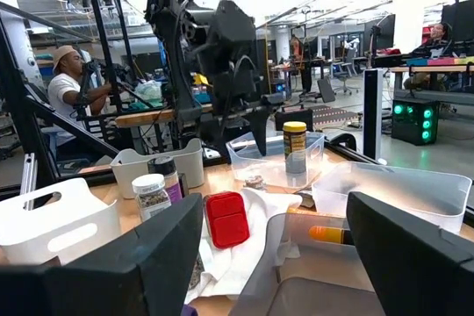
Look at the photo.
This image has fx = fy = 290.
Figure out the three-component gripper-frame offset to the red box at x=226, y=213. -> 39 mm left, 136 mm down, 216 mm forward
Say how far the tool tip is from the jar at x=152, y=196. -> ~326 mm
